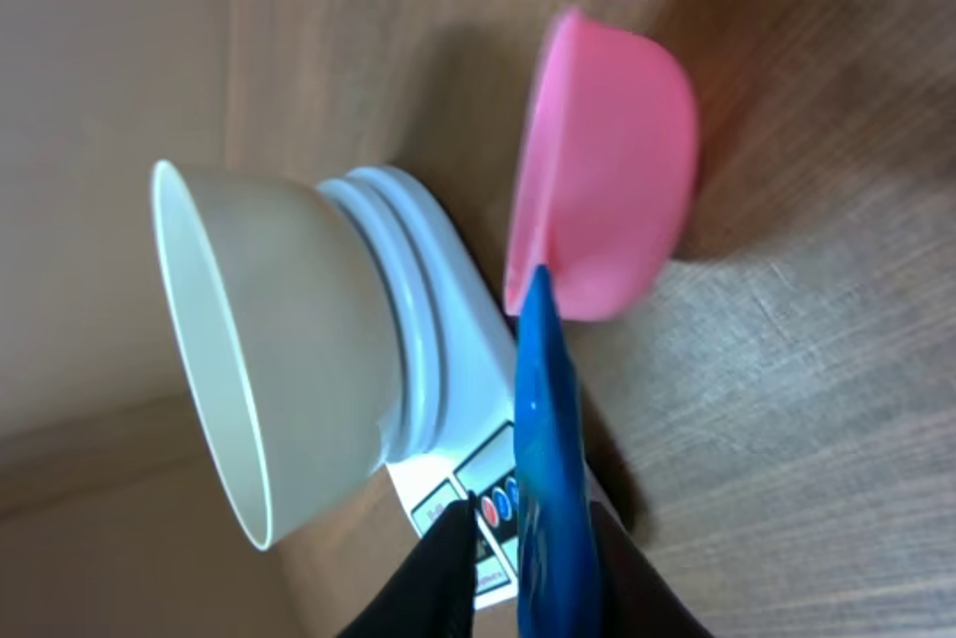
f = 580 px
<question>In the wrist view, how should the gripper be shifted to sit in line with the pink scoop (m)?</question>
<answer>right 0.018 metres and up 0.048 metres</answer>
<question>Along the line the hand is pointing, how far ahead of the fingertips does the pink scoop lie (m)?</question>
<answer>approximately 0.060 metres</answer>
